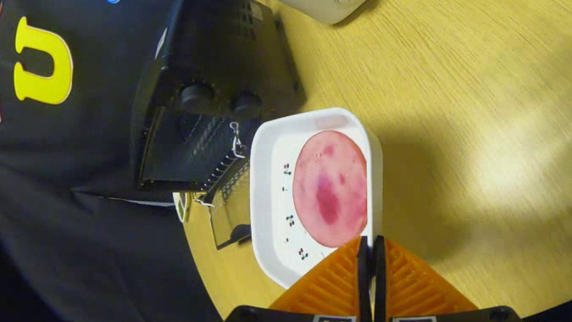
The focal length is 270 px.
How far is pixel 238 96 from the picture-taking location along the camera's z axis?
305 mm

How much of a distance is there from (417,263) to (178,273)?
99.2cm

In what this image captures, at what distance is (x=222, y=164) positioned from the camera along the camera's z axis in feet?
1.50

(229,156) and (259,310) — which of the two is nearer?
(259,310)

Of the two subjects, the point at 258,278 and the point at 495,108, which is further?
the point at 258,278

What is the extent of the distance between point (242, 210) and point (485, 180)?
37.0 centimetres

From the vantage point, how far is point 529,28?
132 mm

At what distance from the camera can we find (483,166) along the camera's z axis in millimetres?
168

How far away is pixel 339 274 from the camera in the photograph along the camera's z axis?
113mm

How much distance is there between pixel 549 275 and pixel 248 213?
0.40m

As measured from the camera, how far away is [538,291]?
0.11 meters

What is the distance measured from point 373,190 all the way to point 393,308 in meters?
0.07

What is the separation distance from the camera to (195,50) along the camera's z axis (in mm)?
265

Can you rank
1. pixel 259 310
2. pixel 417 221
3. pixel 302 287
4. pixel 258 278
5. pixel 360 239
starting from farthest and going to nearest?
pixel 258 278 → pixel 417 221 → pixel 360 239 → pixel 302 287 → pixel 259 310

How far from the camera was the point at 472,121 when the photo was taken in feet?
0.58

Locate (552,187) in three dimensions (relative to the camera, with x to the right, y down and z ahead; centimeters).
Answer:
(17.8, 3.1, 12.1)

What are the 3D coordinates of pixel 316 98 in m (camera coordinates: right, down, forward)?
(0.036, -0.089, 0.334)

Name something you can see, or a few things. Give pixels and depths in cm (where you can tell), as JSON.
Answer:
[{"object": "wire rack", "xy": [215, 158]}, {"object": "black toaster oven", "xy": [204, 63], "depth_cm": 26.7}, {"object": "wooden table", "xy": [525, 73], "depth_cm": 14.0}, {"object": "white rectangular plate", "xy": [274, 200], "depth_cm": 24.5}]
